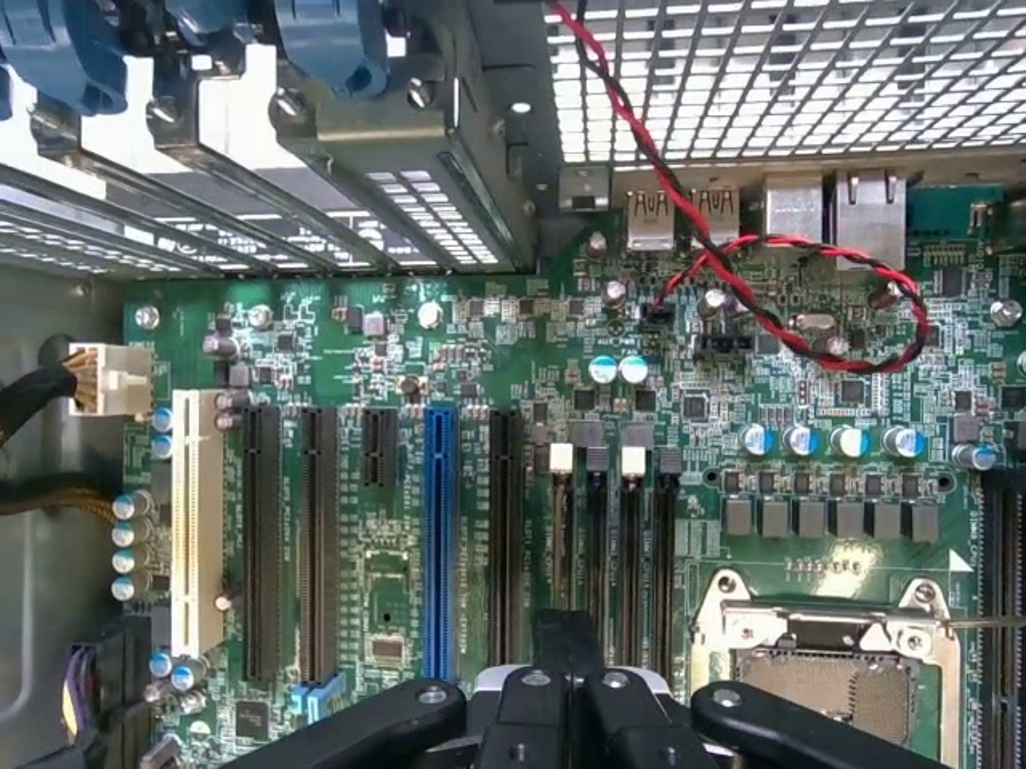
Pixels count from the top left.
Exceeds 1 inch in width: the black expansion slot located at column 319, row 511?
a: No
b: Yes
a: No
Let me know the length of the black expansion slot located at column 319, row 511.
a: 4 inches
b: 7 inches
a: 4 inches
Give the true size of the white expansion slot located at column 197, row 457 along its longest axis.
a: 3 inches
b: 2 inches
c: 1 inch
a: 3 inches
